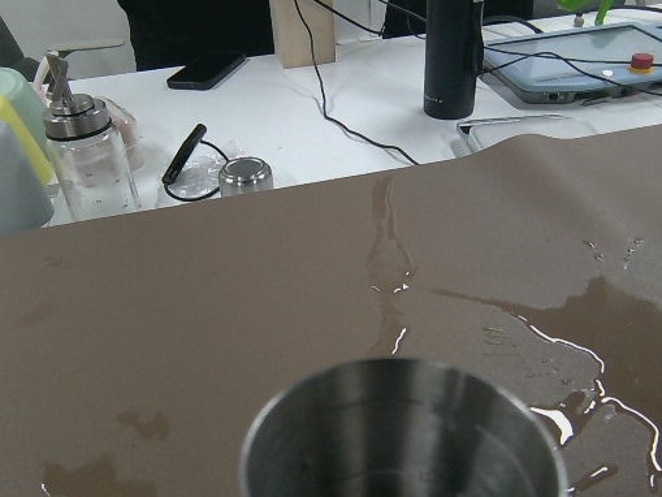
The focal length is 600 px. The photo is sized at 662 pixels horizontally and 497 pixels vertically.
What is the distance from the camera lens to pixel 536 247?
15.96 inches

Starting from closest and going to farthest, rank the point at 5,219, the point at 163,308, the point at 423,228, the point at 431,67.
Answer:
the point at 163,308, the point at 423,228, the point at 5,219, the point at 431,67

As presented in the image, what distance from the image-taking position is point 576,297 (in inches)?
14.26

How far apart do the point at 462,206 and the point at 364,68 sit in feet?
2.085

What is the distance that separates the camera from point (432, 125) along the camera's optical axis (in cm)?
82.6

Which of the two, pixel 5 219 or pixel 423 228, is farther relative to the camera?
pixel 5 219

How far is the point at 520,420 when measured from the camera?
0.185 meters

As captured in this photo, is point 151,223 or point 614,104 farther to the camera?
point 614,104

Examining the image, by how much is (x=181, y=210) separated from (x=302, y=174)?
279 millimetres

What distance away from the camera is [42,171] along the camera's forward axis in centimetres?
56.5

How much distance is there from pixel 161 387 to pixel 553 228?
280mm

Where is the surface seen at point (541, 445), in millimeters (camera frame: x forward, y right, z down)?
(177, 62, 58)

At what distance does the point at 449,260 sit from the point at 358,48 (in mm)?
807

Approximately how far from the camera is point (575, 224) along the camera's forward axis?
16.74 inches

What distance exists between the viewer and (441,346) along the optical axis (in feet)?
1.099

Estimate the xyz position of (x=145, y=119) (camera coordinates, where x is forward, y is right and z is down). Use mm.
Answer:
(895, -273, -190)

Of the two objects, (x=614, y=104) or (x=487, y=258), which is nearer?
(x=487, y=258)

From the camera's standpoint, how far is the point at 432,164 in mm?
511

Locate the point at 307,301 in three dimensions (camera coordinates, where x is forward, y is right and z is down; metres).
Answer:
(0.373, -0.014, 0.033)

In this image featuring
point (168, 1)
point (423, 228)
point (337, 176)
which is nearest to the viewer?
point (423, 228)

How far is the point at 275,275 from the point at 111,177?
19.7 centimetres

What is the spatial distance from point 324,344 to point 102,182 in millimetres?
268

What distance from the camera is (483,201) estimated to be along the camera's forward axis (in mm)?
458
